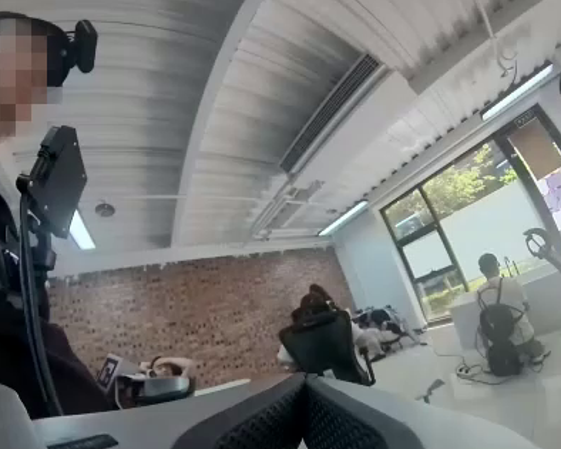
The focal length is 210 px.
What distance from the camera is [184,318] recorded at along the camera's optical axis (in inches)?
182.93

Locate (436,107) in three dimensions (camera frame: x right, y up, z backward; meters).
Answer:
(3.400, 2.760, -3.893)

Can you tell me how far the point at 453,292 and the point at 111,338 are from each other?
9.168 meters

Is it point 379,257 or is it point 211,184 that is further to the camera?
point 379,257

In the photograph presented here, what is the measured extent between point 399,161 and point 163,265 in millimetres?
7105

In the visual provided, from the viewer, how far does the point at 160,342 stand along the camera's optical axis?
407.3 cm

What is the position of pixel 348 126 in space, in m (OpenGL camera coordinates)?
(1.057, 1.603, -3.234)

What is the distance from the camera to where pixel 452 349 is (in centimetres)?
310.2

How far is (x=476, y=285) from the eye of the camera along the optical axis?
4.464 metres

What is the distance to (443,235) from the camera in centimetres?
541.1

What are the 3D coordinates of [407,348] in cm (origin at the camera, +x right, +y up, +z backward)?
(350.2, -329.7, -455.3)

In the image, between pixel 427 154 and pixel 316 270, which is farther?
pixel 316 270

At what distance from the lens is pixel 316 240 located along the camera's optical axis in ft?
27.033

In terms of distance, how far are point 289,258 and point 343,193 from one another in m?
2.824

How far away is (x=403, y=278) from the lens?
6.054 meters

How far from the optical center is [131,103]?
2301 millimetres

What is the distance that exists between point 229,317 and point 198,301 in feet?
3.026

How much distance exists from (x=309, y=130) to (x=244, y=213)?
2.910 metres

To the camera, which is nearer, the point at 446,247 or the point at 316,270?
the point at 446,247

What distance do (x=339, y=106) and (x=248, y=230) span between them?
4.394 meters

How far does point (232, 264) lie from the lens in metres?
6.064
